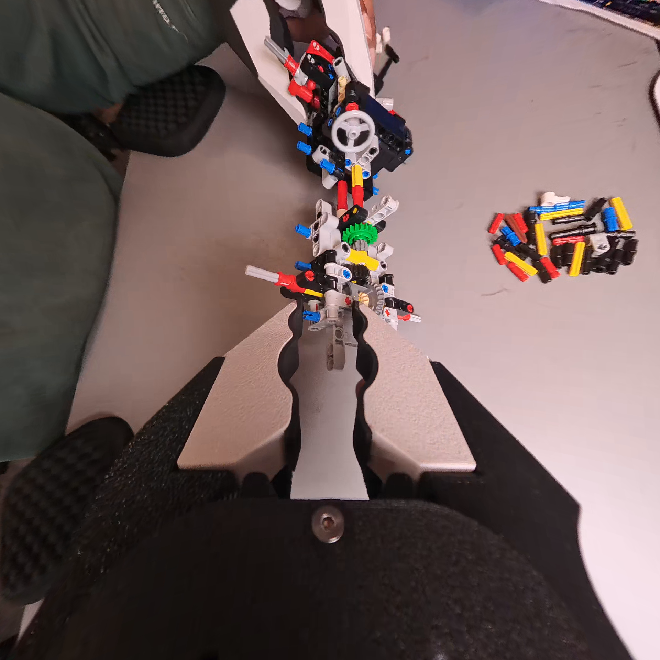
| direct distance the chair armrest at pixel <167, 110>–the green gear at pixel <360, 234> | 14.7 inches. |
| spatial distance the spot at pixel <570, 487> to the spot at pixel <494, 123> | 10.5 inches. |
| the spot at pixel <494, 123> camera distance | 8.9 inches. |
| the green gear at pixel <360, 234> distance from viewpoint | 6.4 inches. |
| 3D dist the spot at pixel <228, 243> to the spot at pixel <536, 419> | 12.0 inches. |
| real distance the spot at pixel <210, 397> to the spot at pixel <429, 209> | 8.8 inches. |
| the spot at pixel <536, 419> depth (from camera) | 6.8 inches. |
